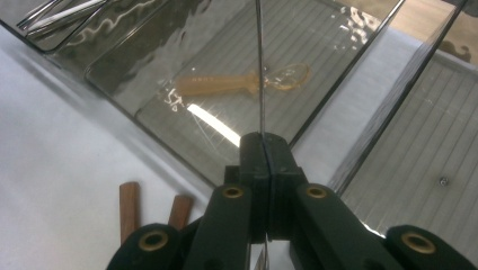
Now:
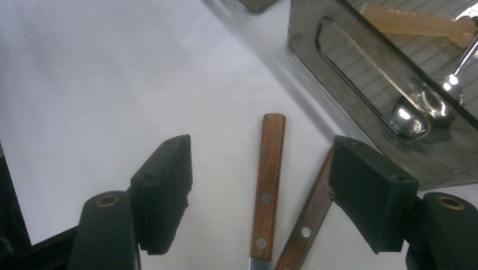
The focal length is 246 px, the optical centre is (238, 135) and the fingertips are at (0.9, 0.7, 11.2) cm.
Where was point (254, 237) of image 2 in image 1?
out of view
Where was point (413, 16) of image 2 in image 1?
[211, 80]
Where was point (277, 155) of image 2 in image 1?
[133, 218]
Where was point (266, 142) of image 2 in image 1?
[123, 209]
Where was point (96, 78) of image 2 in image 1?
out of view
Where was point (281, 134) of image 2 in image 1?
[134, 199]
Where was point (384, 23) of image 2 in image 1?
[196, 87]
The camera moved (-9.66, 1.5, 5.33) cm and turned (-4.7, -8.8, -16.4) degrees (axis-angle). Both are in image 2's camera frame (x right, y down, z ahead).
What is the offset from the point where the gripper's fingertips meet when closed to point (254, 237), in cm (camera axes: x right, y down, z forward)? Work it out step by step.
Match in image 1: out of view, so can't triangulate
Depth: about 15.3 cm
Right of the camera: about 1.0 cm
Down from the camera: about 6.5 cm
Offset = (right, down, depth) - fingertips = (1.0, 6.5, 15.3) - (0.9, 0.7, 11.2) = (0.1, 5.8, 4.1) cm
Between the fingers? no
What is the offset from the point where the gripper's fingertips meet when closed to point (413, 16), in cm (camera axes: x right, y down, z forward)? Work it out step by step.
Match in image 1: (211, 80)
Lens distortion: small
Without the rotation = (211, 80) rotated by (4.7, 8.8, 16.4) degrees = (268, 58)
Shift in x = 268 - 413 = -145 px
Pixels from centre = 268 - 238 = 30 px
Depth = (focal length * move right - pixels from centre * move ahead) / shift = (246 * (-9.66) - 30 * 5.33) / (-145) = (-2376.36 - 159.9) / (-145) = -2536.26 / (-145) = 17.5 cm
Right of the camera: about 12.6 cm
Down from the camera: about -8.6 cm
Offset = (right, down, depth) - fingertips = (12.6, -8.6, 17.5) - (0.9, 0.7, 11.2) = (11.7, -9.3, 6.3) cm
Between the fingers? no
